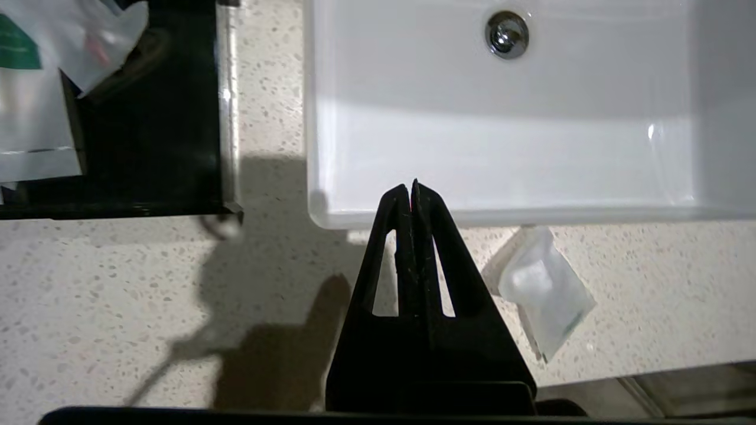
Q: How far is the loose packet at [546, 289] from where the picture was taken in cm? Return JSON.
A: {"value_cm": 30.8}
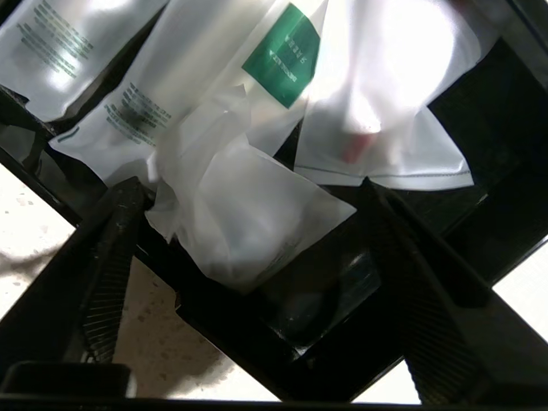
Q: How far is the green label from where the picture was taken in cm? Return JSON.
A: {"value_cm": 14.0}
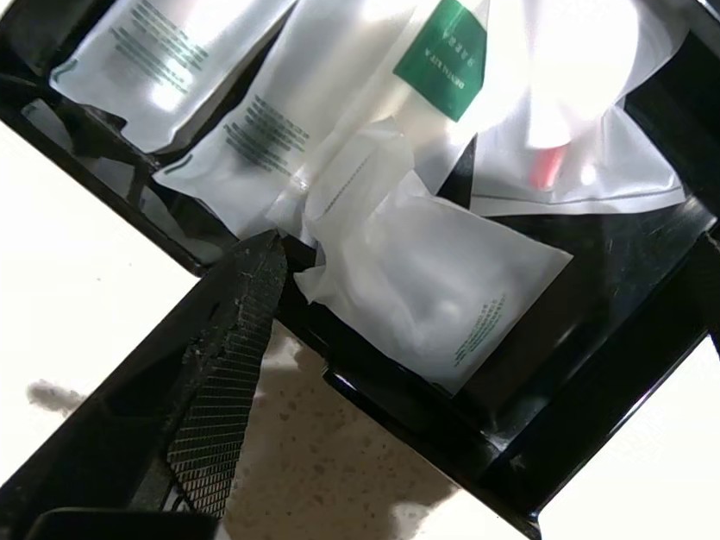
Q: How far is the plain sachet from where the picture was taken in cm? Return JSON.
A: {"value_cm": 17.7}
